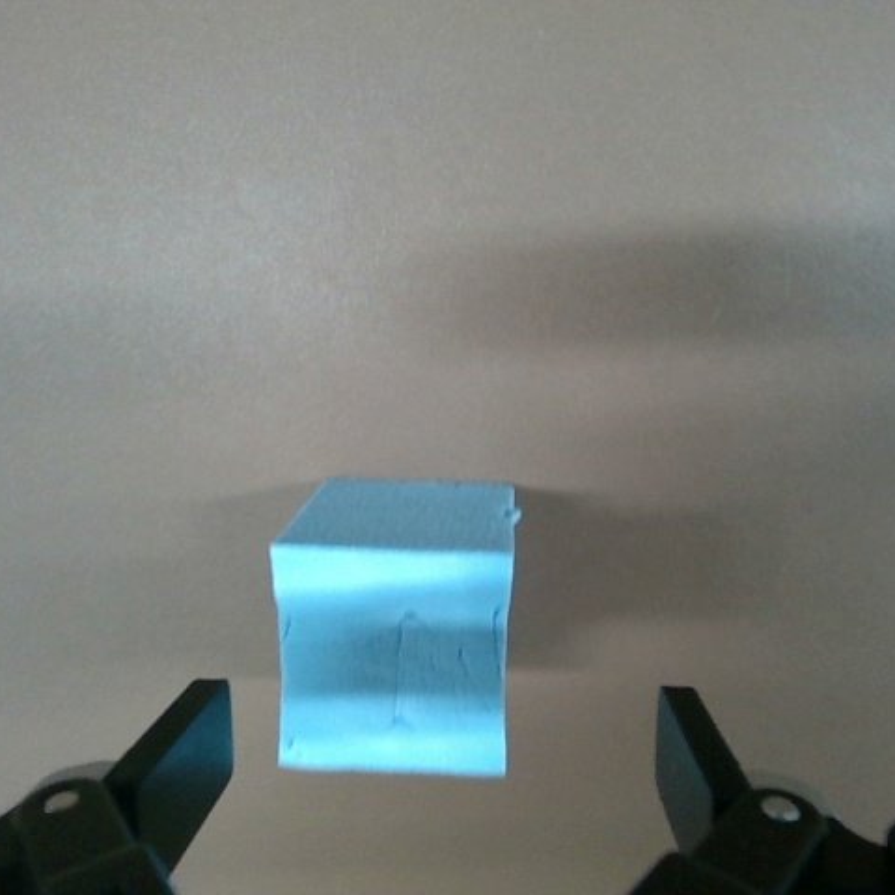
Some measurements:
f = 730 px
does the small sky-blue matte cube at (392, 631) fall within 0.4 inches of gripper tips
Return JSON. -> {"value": false}
